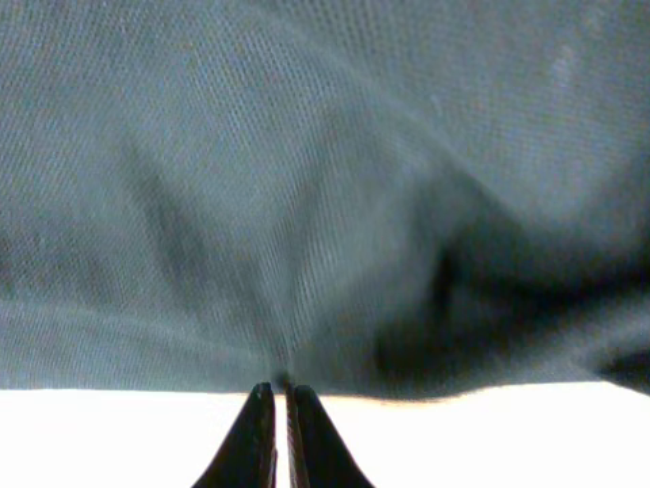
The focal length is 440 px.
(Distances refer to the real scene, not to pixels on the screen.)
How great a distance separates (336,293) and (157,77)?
0.059m

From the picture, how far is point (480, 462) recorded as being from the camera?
13.2 cm

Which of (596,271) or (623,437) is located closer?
(596,271)

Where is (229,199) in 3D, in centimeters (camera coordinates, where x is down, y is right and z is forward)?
(-0.9, -2.0, 9.1)

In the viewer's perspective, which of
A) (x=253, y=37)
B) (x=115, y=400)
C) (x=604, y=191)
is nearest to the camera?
(x=253, y=37)

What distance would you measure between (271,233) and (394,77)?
0.130ft

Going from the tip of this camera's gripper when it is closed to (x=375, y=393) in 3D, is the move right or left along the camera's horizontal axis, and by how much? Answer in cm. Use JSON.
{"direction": "right", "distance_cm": 2.1}

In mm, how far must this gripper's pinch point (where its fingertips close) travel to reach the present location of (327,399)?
27

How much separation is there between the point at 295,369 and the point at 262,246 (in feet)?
0.119

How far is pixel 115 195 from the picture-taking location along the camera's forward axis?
9.1 centimetres

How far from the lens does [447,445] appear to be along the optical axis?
0.128 m

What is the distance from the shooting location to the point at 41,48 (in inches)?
2.86

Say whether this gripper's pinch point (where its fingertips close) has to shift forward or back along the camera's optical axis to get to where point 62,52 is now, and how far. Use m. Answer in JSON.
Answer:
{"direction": "back", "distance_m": 0.021}

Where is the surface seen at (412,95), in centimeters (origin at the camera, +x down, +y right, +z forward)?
(-2.8, 1.6, 8.3)

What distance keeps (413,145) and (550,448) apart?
0.320ft

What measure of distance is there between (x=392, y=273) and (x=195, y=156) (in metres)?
0.051

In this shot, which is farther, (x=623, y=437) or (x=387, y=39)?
(x=623, y=437)

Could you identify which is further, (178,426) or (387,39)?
(178,426)

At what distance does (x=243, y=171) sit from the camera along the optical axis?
0.290 ft

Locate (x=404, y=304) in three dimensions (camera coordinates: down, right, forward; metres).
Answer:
(0.014, 0.019, 0.107)

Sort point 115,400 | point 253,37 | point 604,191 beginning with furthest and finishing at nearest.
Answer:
1. point 115,400
2. point 604,191
3. point 253,37

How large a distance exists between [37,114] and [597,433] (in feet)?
0.513

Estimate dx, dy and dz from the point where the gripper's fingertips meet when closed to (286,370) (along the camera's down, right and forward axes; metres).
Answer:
(-0.002, -0.002, 0.018)

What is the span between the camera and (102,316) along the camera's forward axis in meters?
0.102

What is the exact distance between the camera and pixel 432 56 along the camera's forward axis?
0.259 ft

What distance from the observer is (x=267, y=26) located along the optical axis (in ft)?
0.243

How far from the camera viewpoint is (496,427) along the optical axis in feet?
0.406
